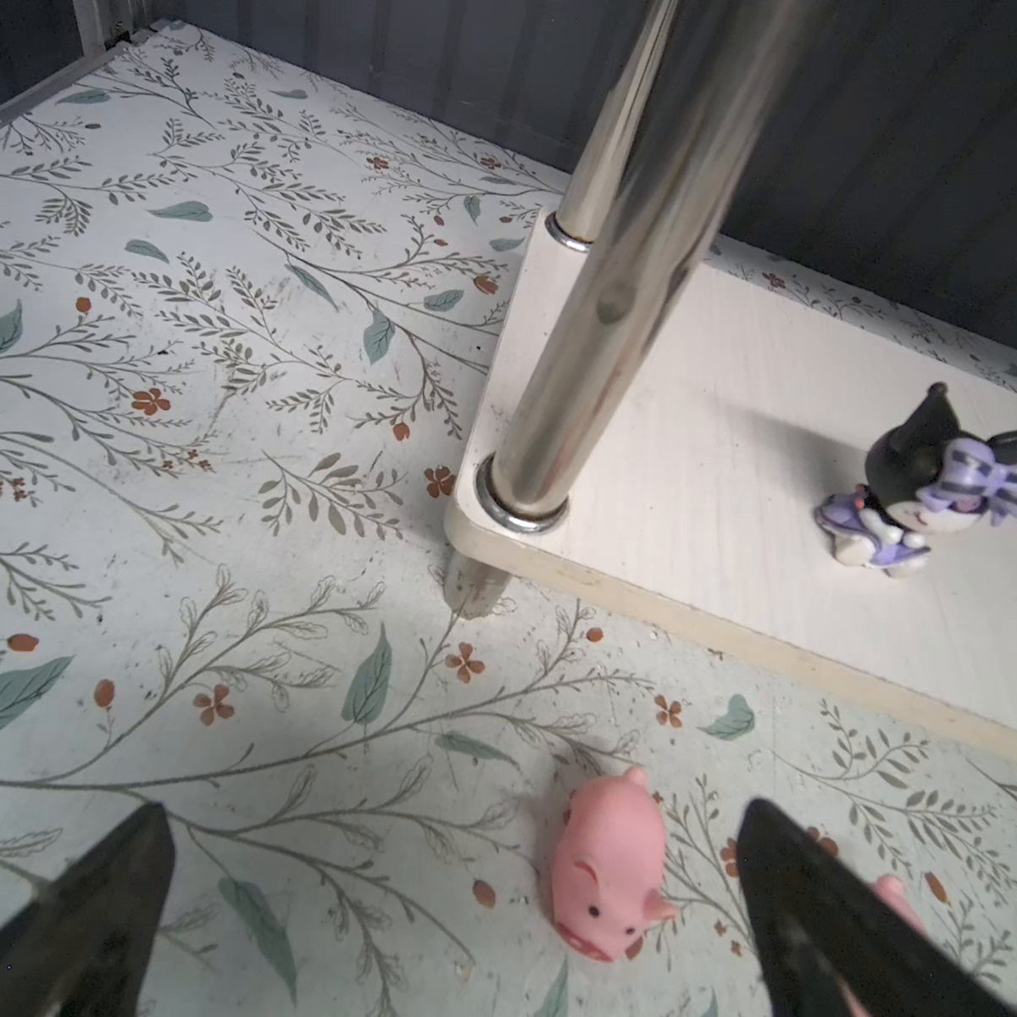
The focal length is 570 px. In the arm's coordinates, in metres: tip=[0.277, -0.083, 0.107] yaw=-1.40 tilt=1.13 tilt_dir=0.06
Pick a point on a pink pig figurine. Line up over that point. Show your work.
Pink pig figurine: at (614, 838)
Where the gripper would land: (372, 900)
Error right in the image ≈ 0.068 m
Error up in the image ≈ 0.013 m
Image right, in the arm's axes = (cos(yaw), sin(yaw)) = (cos(-1.40), sin(-1.40)) = (0.170, -0.985)
Image up, in the arm's axes = (-sin(yaw), cos(yaw)) = (0.985, 0.170)
Move = error right × image right + error up × image up = 0.068 × (0.170, -0.985) + 0.013 × (0.985, 0.170) = (0.024, -0.065) m
Target = tip + move = (0.277, -0.083) + (0.024, -0.065) = (0.301, -0.148) m
Length of the move = √(0.024² + (-0.065)²) = 0.069 m
Lined up already (within 0.02 m)? 0.069 ≥ 0.02, so no
